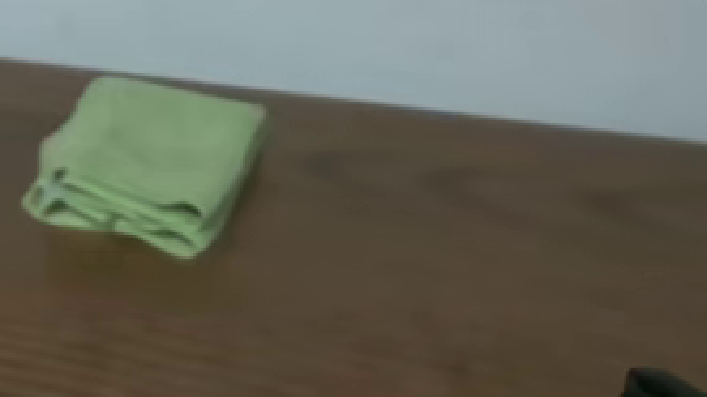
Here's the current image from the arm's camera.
### What's the distance from my viewpoint to point x=16, y=353?
428 mm

### Does point x=551, y=118 lie farther from the camera than point x=32, y=262?
Yes

### dist point x=543, y=152 to point x=32, y=262?
380 mm

### Please tell me the depth of point x=332, y=372 as seen from the camera.
452 mm

### What's the length of the vector from point x=16, y=353 to point x=551, y=118?
470 mm

### Please tell me the depth of point x=551, y=231 as seen from the camera.
581 mm

